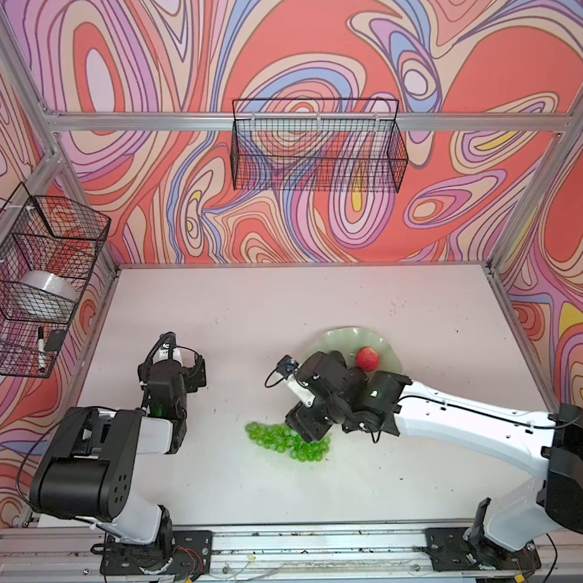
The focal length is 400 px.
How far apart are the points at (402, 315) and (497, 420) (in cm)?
65.9
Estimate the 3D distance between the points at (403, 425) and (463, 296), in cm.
75.0
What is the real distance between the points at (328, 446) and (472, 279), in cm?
71.5
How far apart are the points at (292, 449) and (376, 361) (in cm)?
29.6
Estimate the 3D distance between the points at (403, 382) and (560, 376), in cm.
66.4
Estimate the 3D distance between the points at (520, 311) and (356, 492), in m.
0.744
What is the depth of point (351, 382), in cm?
61.4
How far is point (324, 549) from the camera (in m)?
0.767
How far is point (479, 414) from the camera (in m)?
0.493
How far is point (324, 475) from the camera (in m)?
0.848
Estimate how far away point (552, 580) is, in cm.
69.6
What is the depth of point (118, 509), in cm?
46.9
